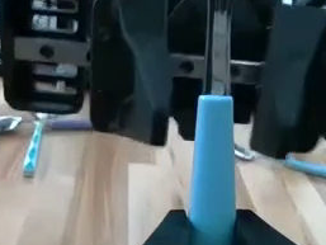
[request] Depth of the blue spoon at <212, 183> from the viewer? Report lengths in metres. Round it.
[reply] Approximately 0.10 m.
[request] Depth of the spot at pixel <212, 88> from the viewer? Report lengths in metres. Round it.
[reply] Approximately 0.12 m.
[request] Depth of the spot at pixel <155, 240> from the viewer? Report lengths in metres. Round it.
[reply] Approximately 0.08 m.
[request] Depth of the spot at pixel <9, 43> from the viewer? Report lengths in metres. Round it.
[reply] Approximately 0.18 m.
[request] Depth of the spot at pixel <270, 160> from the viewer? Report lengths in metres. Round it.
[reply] Approximately 0.52 m.
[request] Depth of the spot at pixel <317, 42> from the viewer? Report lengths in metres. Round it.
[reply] Approximately 0.16 m.
